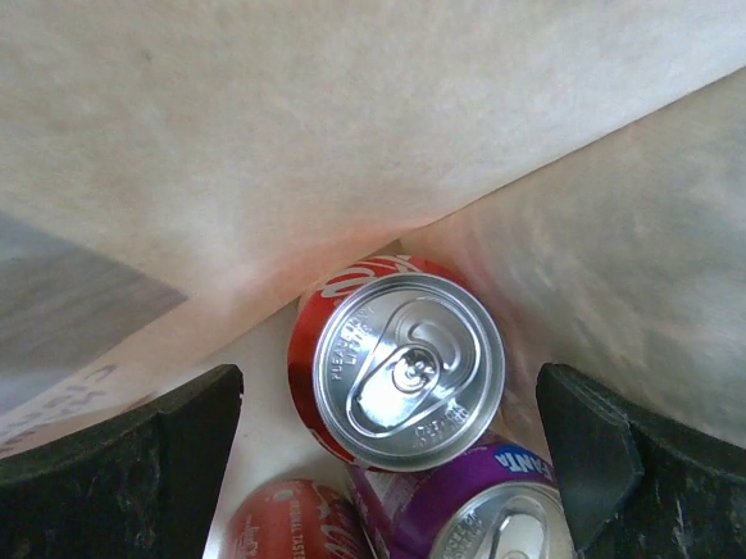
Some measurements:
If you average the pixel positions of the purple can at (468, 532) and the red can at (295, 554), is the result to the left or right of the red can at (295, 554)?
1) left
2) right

2

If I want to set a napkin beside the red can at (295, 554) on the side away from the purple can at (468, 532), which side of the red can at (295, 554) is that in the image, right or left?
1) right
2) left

2

